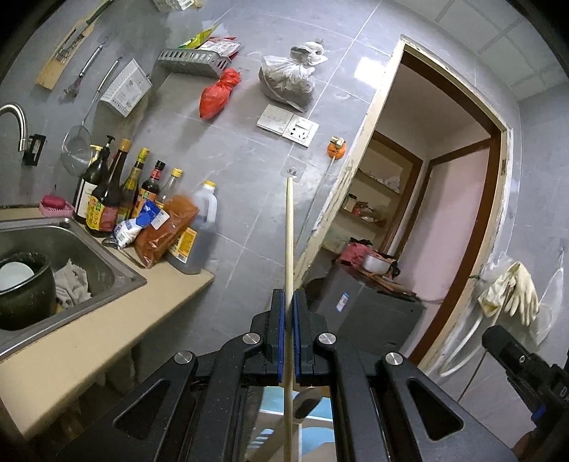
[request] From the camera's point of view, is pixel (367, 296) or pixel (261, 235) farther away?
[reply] Pixel (367, 296)
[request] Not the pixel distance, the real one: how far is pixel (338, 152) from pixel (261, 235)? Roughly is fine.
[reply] Roughly 33 cm
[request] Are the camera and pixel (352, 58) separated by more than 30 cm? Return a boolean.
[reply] True
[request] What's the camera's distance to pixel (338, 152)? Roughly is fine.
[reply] Roughly 59 cm
